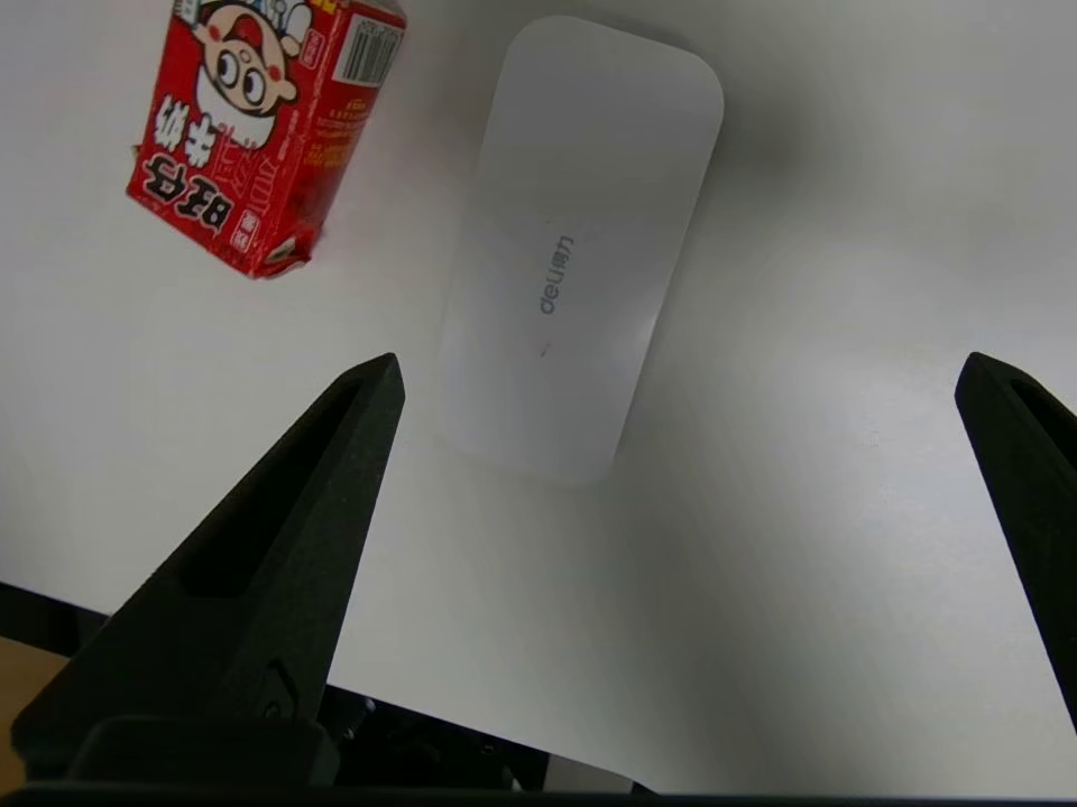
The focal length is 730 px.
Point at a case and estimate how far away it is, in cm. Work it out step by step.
Position in the image: (578, 252)
Edge pixels: (465, 219), (669, 280)
Span in the image = √((669 − 465)² + (280 − 219)²) = 213 px
Actual span ≈ 7.1 cm
Depth = focal length × actual span / span in the image = 730 × 7.1 / 213 = 24.3 cm
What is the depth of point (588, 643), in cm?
28.3
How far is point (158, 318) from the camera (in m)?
0.27
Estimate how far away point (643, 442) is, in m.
0.26
